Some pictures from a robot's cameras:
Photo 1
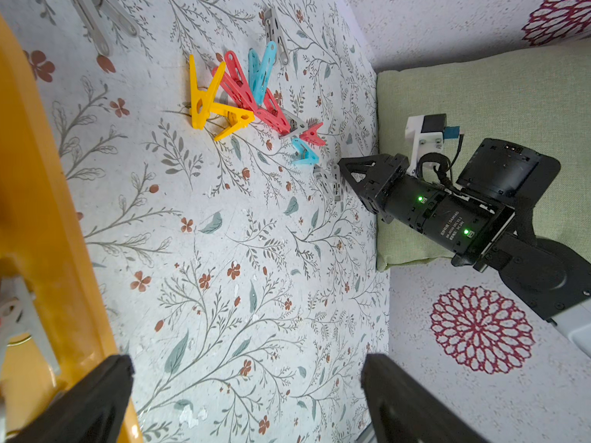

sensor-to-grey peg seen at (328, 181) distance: 42cm
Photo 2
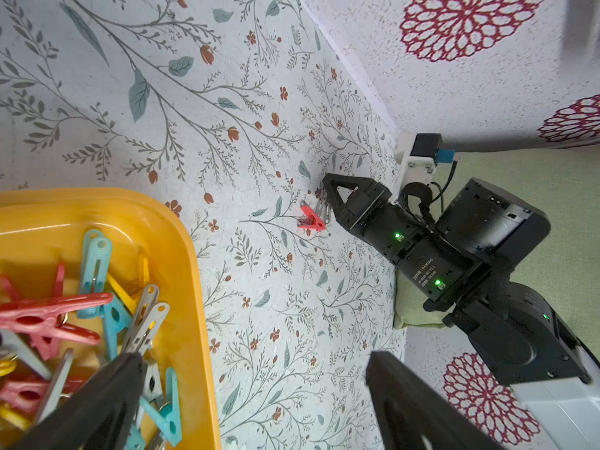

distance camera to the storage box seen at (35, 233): 13cm
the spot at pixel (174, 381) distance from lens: 19cm
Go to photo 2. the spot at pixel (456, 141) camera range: 71cm
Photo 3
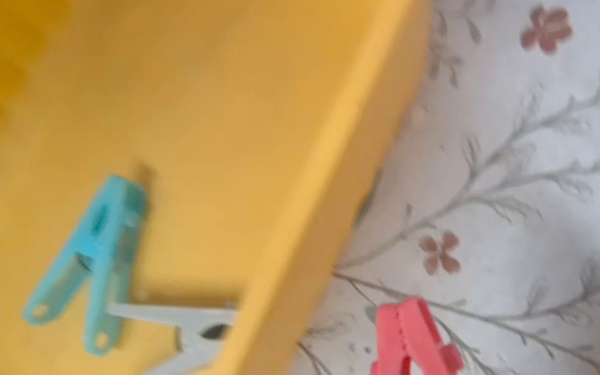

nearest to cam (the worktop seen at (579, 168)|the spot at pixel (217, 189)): the worktop seen at (579, 168)
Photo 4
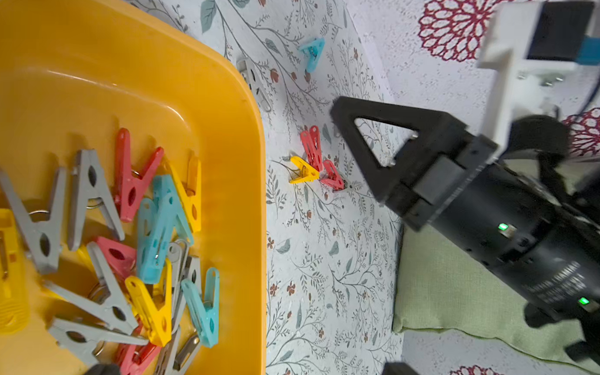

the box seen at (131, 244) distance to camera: 18cm
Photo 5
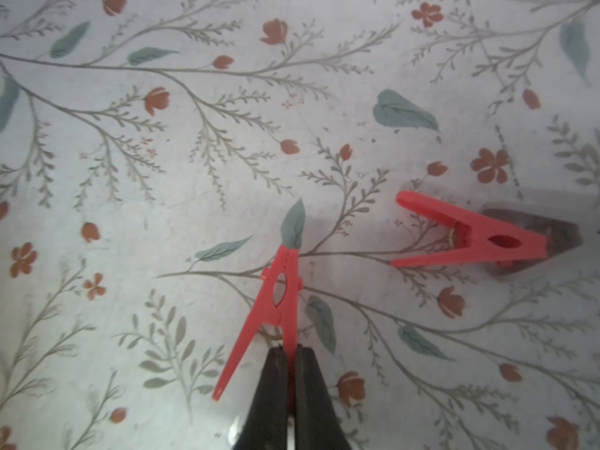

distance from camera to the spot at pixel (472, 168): 12cm
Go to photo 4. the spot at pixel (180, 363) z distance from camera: 20cm
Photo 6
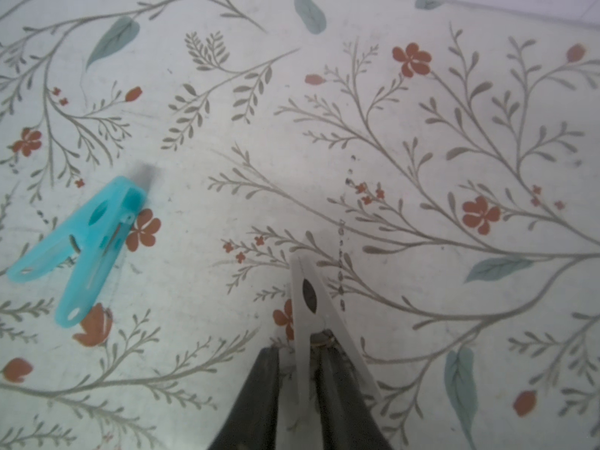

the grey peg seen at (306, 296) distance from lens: 10cm
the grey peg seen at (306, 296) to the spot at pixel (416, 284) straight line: 5cm
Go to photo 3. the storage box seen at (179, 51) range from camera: 21cm
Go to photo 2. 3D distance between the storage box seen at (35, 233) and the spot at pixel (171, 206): 9cm
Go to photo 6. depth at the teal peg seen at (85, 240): 10cm
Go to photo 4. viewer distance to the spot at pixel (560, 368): 66cm
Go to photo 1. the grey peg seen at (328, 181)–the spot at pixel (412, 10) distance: 37cm
